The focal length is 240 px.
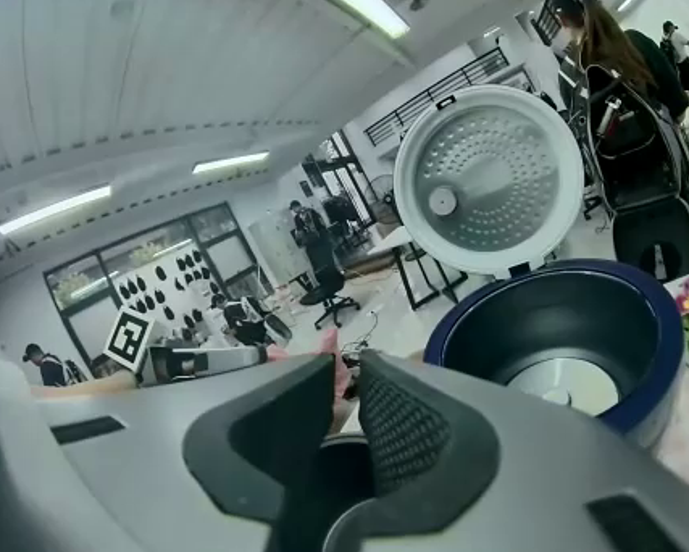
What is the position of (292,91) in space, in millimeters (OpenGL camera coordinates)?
(-688, 2330, -2534)

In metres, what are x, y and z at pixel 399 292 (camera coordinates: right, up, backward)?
(0.658, -0.212, -2.915)

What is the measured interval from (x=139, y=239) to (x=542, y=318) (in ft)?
15.986

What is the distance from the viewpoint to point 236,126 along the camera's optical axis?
2721 mm

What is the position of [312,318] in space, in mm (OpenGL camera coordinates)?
(-475, -636, -3617)

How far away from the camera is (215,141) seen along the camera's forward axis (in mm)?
2761

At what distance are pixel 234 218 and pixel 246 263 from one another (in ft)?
3.133

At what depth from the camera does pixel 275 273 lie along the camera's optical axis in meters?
4.856

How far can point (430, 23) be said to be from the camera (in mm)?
1990

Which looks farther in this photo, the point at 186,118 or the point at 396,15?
the point at 186,118

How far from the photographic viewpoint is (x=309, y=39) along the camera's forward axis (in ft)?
5.575

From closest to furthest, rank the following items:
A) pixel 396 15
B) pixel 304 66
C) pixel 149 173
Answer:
pixel 396 15 → pixel 304 66 → pixel 149 173

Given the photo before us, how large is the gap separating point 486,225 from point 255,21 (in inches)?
90.54

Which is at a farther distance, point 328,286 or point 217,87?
point 328,286

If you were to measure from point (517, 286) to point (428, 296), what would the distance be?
218.3 cm

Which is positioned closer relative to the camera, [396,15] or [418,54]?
[396,15]

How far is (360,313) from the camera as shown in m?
2.956

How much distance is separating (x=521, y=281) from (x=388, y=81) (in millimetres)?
4123

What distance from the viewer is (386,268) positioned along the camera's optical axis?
396.0 cm

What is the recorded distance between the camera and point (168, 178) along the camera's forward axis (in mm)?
3000

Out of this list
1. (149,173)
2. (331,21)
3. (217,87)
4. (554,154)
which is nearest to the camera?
(554,154)

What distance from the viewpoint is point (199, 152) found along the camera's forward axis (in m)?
2.799

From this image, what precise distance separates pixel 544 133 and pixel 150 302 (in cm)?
471.6
